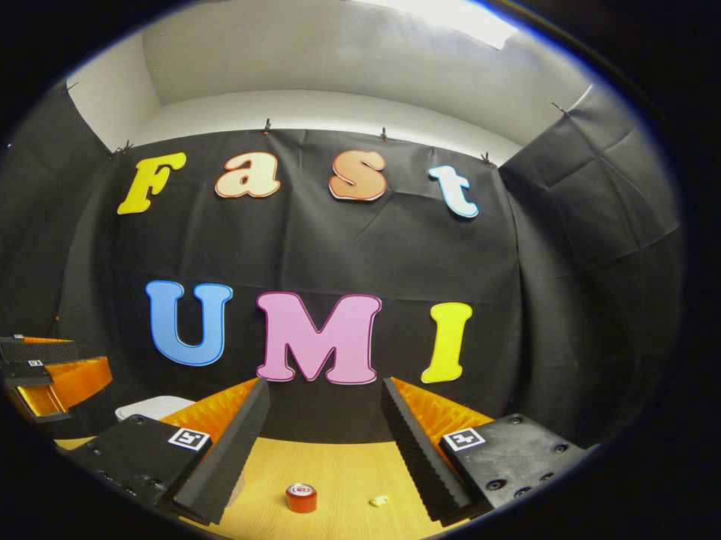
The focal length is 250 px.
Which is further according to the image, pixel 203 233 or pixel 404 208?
pixel 404 208

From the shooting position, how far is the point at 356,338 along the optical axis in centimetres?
66.7

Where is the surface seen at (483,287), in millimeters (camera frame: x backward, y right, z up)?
(-804, 459, -69)

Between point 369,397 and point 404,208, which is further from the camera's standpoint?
point 404,208

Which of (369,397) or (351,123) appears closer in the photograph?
(369,397)

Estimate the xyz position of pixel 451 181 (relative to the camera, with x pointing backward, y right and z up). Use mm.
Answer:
(-915, 406, 423)

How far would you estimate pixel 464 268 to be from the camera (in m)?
0.80

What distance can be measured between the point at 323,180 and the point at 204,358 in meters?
0.79

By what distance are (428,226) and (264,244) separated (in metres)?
0.55

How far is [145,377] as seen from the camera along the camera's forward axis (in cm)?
49.4

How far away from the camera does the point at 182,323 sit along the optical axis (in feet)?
1.86

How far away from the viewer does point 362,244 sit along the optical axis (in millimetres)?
742

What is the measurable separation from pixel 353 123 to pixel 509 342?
1.55 m

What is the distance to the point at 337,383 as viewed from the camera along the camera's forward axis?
0.64 m

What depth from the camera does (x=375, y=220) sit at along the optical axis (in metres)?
0.78

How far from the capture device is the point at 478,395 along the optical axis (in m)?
0.73

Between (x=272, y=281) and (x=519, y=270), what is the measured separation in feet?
3.18

